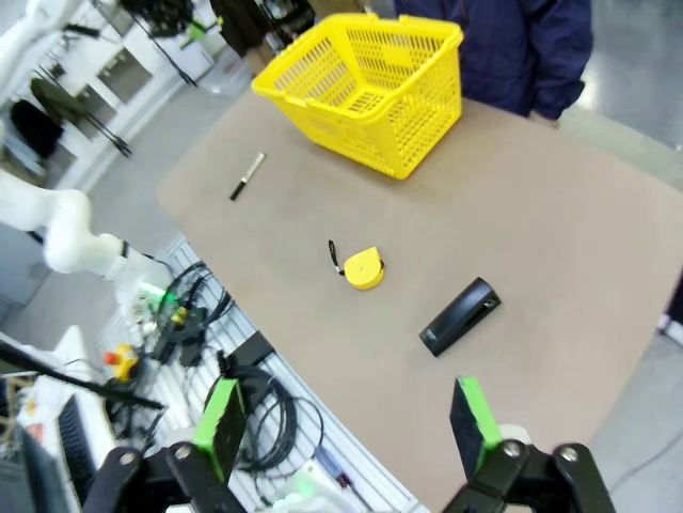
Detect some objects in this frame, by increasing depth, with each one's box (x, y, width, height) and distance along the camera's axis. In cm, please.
- black stapler: [419, 278, 83, 78]; 46.7 cm
- yellow tape measure: [329, 240, 55, 50]; 59.2 cm
- black keyboard: [59, 395, 37, 111]; 77.4 cm
- yellow plastic basket: [252, 14, 210, 166]; 81.5 cm

